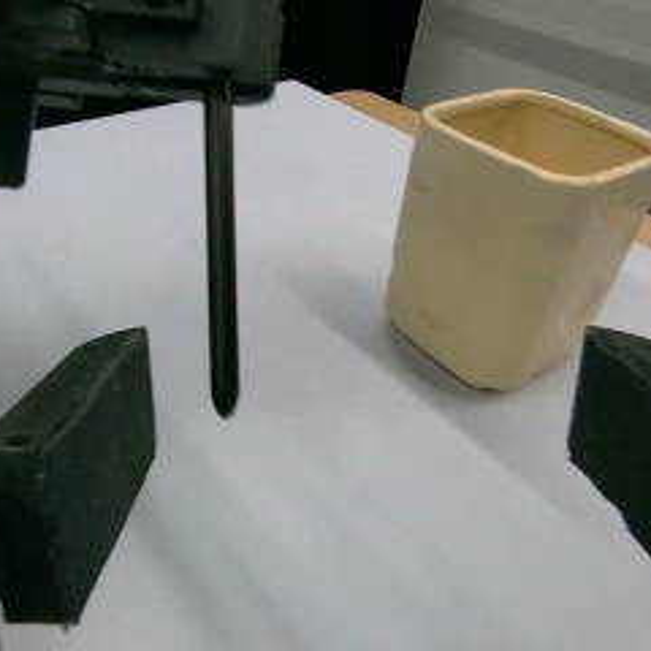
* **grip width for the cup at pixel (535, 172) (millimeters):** 97
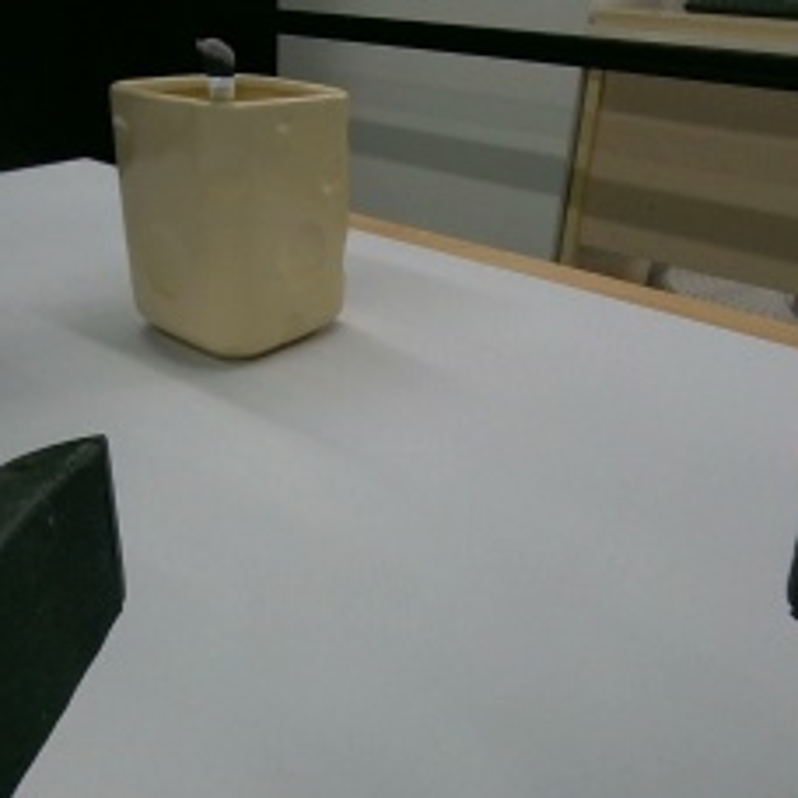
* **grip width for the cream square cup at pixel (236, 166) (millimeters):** 98
